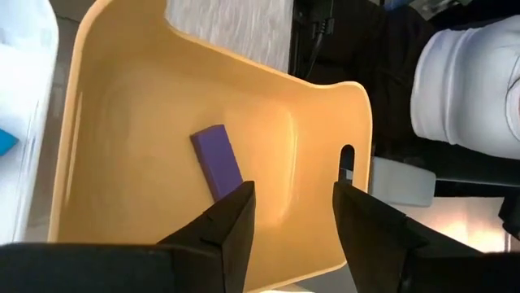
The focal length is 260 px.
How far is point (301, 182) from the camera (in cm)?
24.7
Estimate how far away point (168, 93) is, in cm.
18.3
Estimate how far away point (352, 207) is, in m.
0.08
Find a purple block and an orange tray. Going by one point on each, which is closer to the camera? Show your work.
Purple block: at (218, 161), depth ≈ 19.2 cm
Orange tray: at (325, 122), depth ≈ 23.2 cm
Compare the depths: 19.2 < 23.2
Answer: purple block
